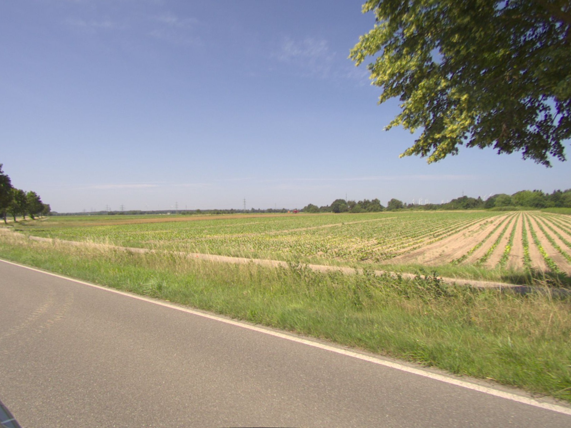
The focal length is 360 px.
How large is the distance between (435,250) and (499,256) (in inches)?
143

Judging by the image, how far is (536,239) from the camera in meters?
26.9

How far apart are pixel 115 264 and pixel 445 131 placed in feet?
28.7

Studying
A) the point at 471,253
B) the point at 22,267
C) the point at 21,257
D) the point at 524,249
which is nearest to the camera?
the point at 22,267

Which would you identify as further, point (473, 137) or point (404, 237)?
point (404, 237)

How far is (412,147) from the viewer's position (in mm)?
6363

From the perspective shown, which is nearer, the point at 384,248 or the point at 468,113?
the point at 468,113

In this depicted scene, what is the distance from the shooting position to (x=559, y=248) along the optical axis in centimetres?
2192

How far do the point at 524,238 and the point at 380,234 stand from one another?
1340 centimetres

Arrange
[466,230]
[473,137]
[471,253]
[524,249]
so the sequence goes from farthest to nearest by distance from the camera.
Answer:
[466,230] > [524,249] > [471,253] > [473,137]

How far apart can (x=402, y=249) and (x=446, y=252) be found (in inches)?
115

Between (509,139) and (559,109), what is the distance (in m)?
0.95

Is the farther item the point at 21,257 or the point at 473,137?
the point at 21,257

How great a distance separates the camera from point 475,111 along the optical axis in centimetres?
529

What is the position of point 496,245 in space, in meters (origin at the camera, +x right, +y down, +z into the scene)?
(13.46, 1.97, 23.77)

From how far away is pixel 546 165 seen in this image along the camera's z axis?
301 inches

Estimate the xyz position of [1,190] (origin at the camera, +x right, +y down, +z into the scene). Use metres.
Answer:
(-42.17, -3.39, 50.19)

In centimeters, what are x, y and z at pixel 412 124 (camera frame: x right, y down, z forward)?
(219, -151, 635)

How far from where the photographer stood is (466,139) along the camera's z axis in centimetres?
615

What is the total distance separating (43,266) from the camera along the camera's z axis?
10.7m

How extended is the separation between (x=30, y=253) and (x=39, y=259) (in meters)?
2.67

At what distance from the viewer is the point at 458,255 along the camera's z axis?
63.9ft

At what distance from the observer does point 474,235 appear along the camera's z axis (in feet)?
111
